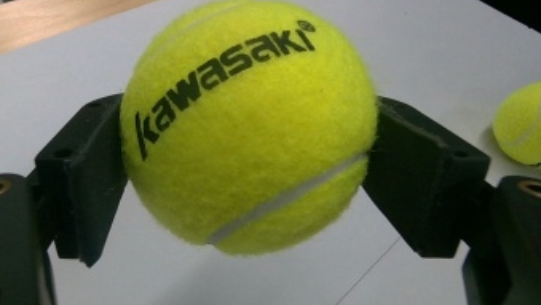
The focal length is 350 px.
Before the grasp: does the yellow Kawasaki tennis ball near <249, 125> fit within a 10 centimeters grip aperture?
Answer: yes
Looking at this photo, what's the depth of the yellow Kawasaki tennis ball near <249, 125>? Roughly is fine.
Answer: ~0.06 meters
